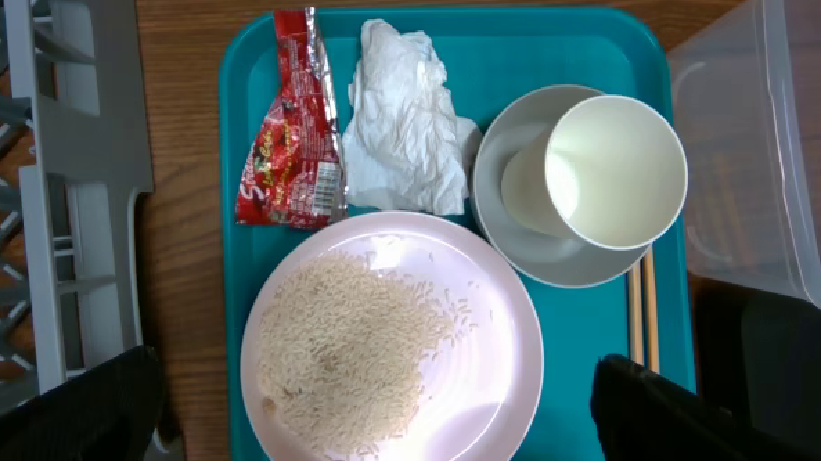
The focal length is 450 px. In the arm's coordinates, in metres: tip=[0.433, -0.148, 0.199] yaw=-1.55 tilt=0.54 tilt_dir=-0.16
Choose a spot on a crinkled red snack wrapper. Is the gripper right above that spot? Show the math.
Crinkled red snack wrapper: at (290, 195)
Spot straight below the gripper: (344, 288)
Gap right in the image ≈ -0.035 m
Gap up in the image ≈ 0.058 m
Image right, in the arm's axes = (cos(yaw), sin(yaw)) = (cos(-1.55), sin(-1.55)) = (0.021, -1.000)
Image up, in the arm's axes = (-sin(yaw), cos(yaw)) = (1.000, 0.021)
Move = gap right × image right + gap up × image up = -0.035 × (0.021, -1.000) + 0.058 × (1.000, 0.021) = (0.057, 0.036) m
Goal = tip + move = (0.433, -0.148) + (0.057, 0.036) = (0.490, -0.112) m
Length of the move = √(0.057² + 0.036²) = 0.067 m
Lined up (within 0.02 m)? 0.067 ≥ 0.02, so no
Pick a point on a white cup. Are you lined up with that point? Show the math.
White cup: at (594, 182)
Spot straight below the gripper: (344, 288)
Gap right in the image ≈ 0.154 m
Gap up in the image ≈ 0.068 m
Image right, in the arm's axes = (cos(yaw), sin(yaw)) = (cos(-1.55), sin(-1.55)) = (0.021, -1.000)
Image up, in the arm's axes = (-sin(yaw), cos(yaw)) = (1.000, 0.021)
Move = gap right × image right + gap up × image up = 0.154 × (0.021, -1.000) + 0.068 × (1.000, 0.021) = (0.071, -0.153) m
Goal = tip + move = (0.433, -0.148) + (0.071, -0.153) = (0.504, -0.301) m
Length of the move = √(0.071² + (-0.153)²) = 0.169 m
Lined up (within 0.02 m)? 0.169 ≥ 0.02, so no
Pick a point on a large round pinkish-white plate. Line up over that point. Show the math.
Large round pinkish-white plate: at (483, 377)
Spot straight below the gripper: (344, 288)
Gap right in the image ≈ 0.093 m
Gap up in the image ≈ -0.058 m
Image right, in the arm's axes = (cos(yaw), sin(yaw)) = (cos(-1.55), sin(-1.55)) = (0.021, -1.000)
Image up, in the arm's axes = (-sin(yaw), cos(yaw)) = (1.000, 0.021)
Move = gap right × image right + gap up × image up = 0.093 × (0.021, -1.000) + (-0.058) × (1.000, 0.021) = (-0.056, -0.094) m
Goal = tip + move = (0.433, -0.148) + (-0.056, -0.094) = (0.377, -0.242) m
Length of the move = √((-0.056)² + (-0.094)²) = 0.109 m
Lined up already (within 0.02 m)? 0.109 ≥ 0.02, so no
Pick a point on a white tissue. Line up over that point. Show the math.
White tissue: at (410, 143)
Spot straight below the gripper: (344, 288)
Gap right in the image ≈ 0.038 m
Gap up in the image ≈ 0.089 m
Image right, in the arm's axes = (cos(yaw), sin(yaw)) = (cos(-1.55), sin(-1.55)) = (0.021, -1.000)
Image up, in the arm's axes = (-sin(yaw), cos(yaw)) = (1.000, 0.021)
Move = gap right × image right + gap up × image up = 0.038 × (0.021, -1.000) + 0.089 × (1.000, 0.021) = (0.090, -0.036) m
Goal = tip + move = (0.433, -0.148) + (0.090, -0.036) = (0.523, -0.184) m
Length of the move = √(0.090² + (-0.036)²) = 0.097 m
Lined up already (within 0.02 m)? 0.097 ≥ 0.02, so no
